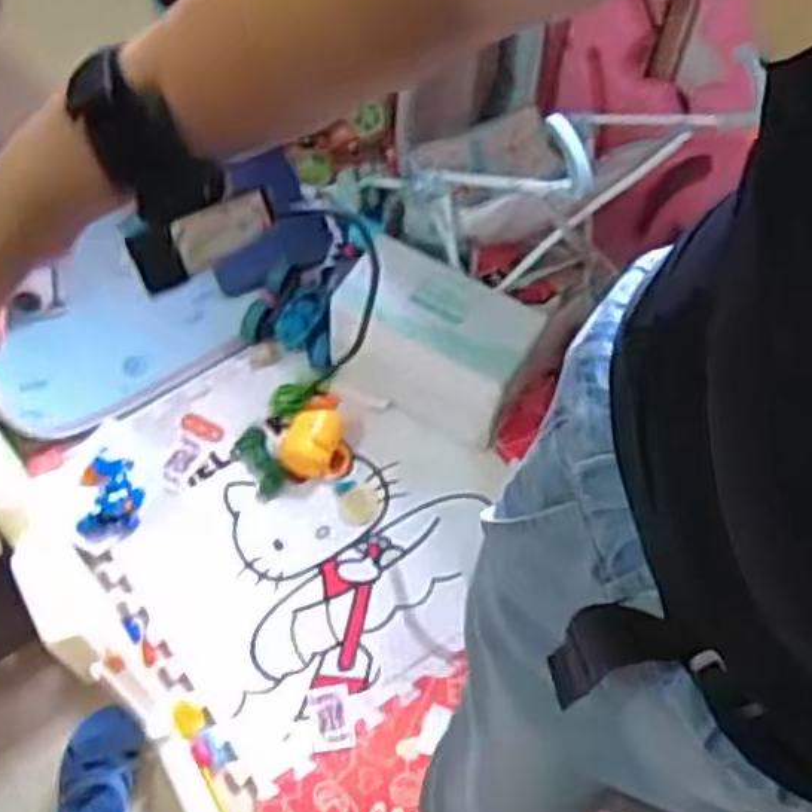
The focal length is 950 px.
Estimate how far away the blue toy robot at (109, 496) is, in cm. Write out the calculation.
Opposite edges: (102, 452), (102, 538)
Real size ~ 12.8 cm
Size in pixels = 538 - 452 = 86 px
Distance = focal length * real size / size in pixels = 950 * 12.8 / 86 = 141.4 cm
